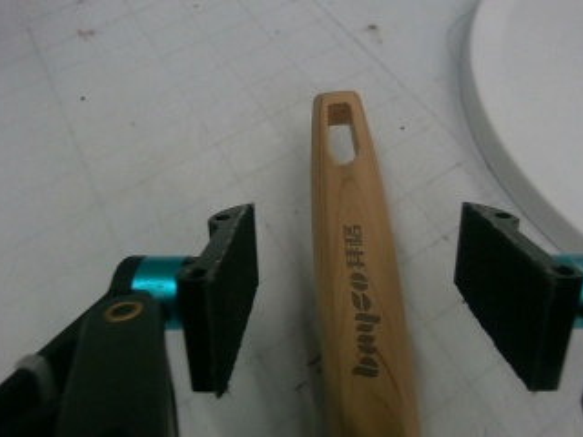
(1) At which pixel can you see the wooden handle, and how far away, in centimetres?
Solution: (354, 264), 10.4 cm
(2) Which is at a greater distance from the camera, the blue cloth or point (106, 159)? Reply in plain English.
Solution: I can't find the blue cloth in this picture.
